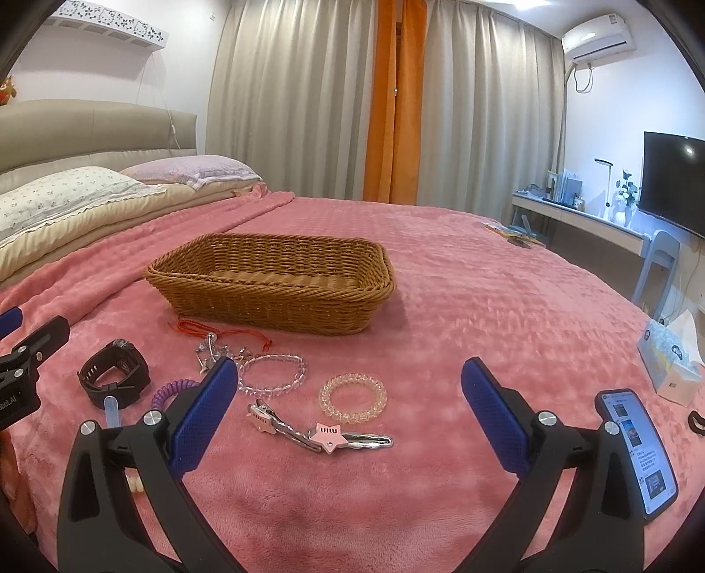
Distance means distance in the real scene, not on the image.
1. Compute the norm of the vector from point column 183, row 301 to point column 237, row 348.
~91 mm
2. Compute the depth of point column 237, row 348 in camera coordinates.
~244 mm
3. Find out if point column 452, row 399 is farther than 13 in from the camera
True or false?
false
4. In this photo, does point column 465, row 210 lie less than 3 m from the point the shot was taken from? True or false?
true
